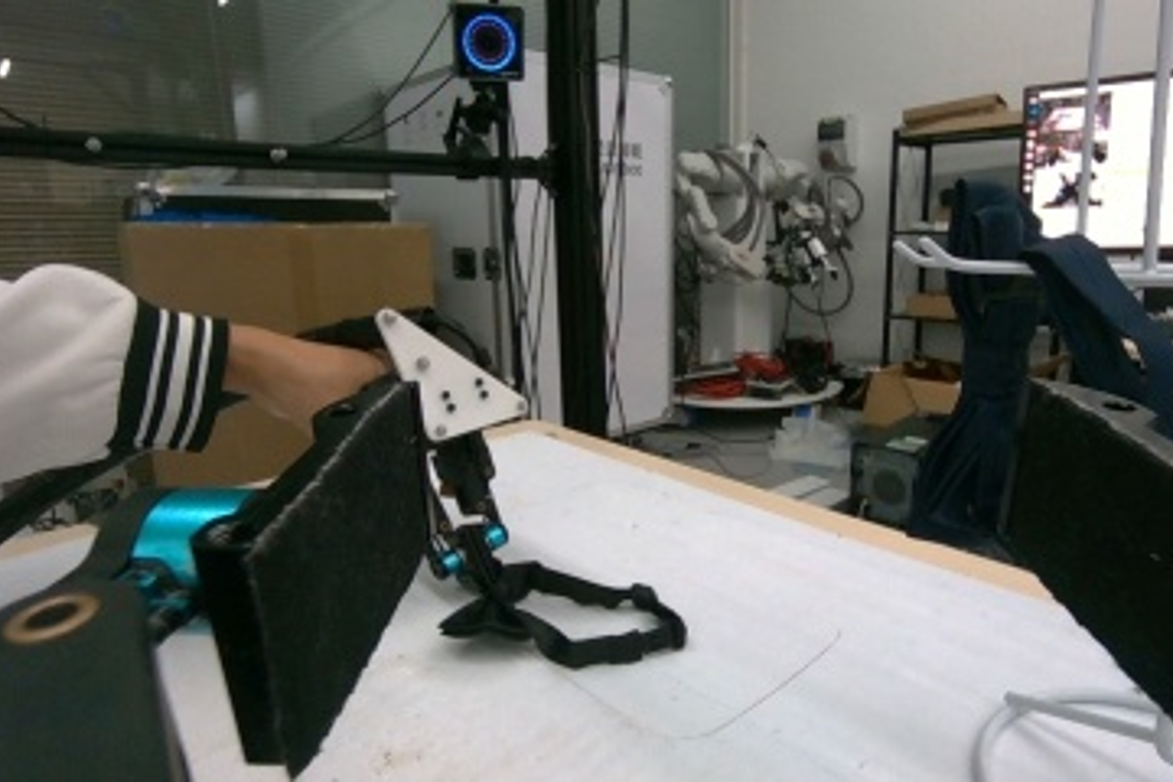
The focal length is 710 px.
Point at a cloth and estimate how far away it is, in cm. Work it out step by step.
Pixel: (86, 369)
Edge pixels: (89, 272), (89, 461)
Apparent size = 461 - 272 = 189 px
True size: about 9.9 cm
Distance from the camera = focal length * true size / apparent size = 710 * 9.9 / 189 = 37.2 cm
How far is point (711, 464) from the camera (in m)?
2.667
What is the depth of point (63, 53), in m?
2.247
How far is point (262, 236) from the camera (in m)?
1.806
